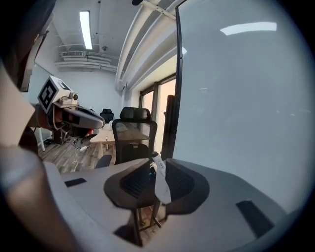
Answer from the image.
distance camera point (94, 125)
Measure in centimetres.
About 14.6 cm.
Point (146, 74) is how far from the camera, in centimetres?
Looks like 133.2 cm.
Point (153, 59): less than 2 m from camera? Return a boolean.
true
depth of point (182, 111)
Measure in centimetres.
Estimated at 17.7 cm.
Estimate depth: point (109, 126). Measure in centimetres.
The camera is 125.4 cm from point (109, 126).
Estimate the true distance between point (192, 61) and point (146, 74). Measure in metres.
approx 1.473 m
